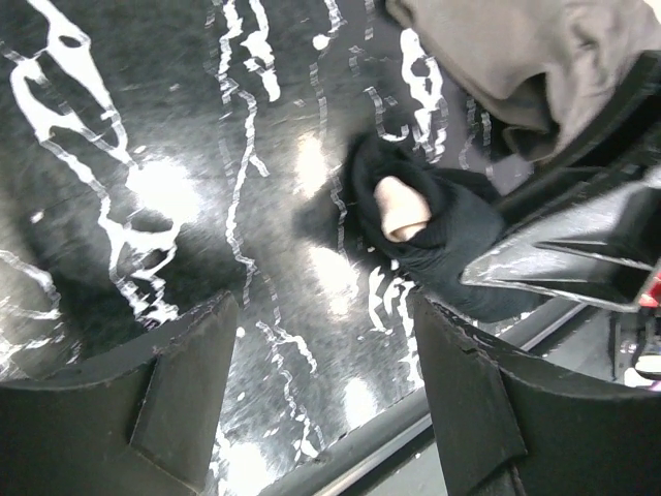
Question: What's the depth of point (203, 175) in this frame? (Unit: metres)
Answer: 0.158

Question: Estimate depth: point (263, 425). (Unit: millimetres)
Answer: 188

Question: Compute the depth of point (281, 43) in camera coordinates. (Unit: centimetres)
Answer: 16.8

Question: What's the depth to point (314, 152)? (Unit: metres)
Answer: 0.184

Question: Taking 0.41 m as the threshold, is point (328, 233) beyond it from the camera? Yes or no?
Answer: no

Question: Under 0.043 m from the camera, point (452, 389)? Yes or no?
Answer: no

